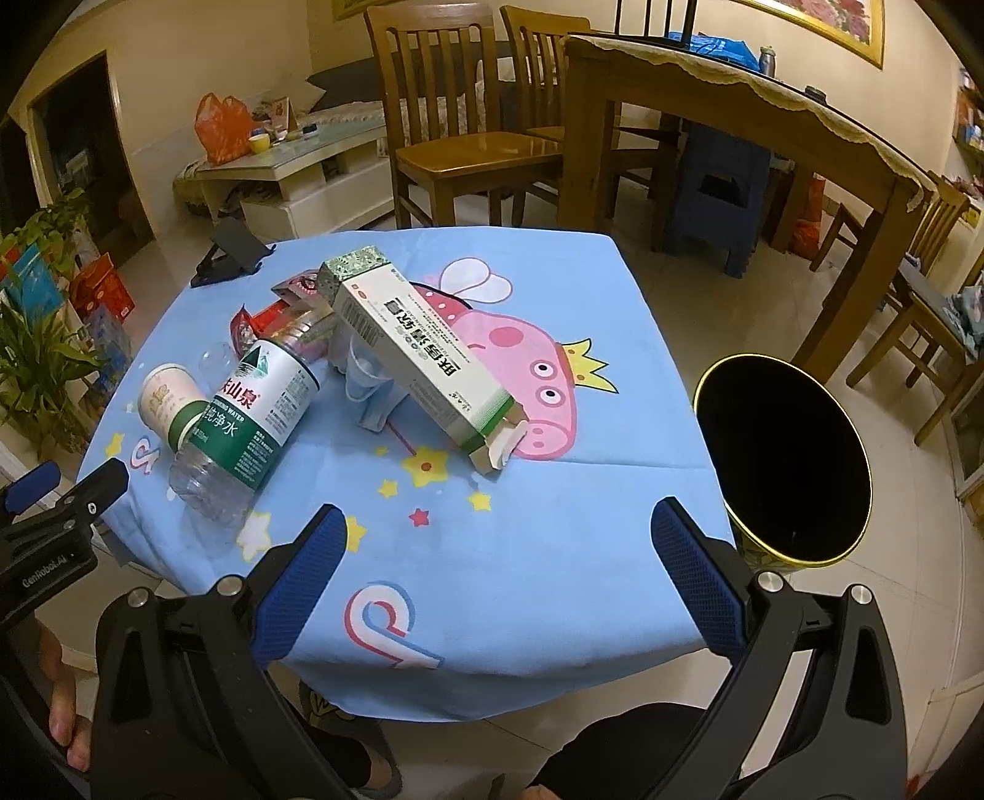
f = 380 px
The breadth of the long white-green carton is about 4.9 cm.
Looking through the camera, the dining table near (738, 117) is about 45.6 cm away.
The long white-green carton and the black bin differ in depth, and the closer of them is the long white-green carton.
